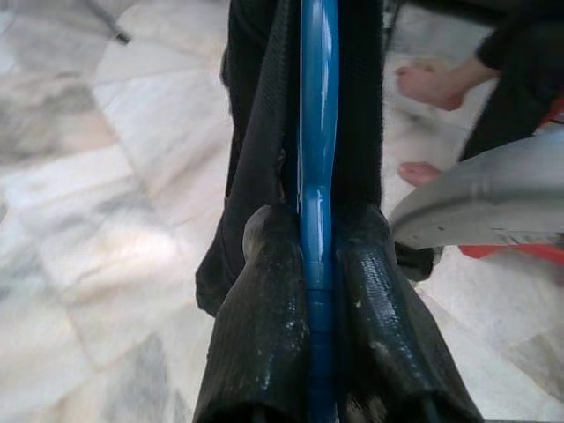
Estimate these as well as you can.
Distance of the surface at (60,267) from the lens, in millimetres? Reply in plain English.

Roughly 778 millimetres from the viewpoint.

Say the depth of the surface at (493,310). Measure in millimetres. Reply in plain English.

Estimated at 861 millimetres.

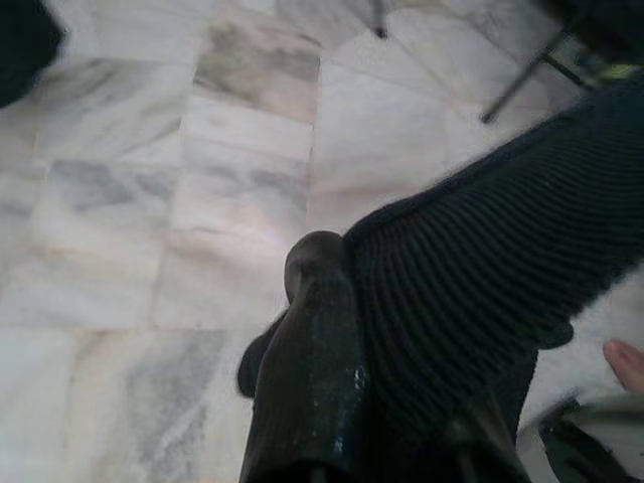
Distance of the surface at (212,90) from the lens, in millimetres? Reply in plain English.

Roughly 938 millimetres from the viewpoint.

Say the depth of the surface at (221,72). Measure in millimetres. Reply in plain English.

Estimated at 965 millimetres.

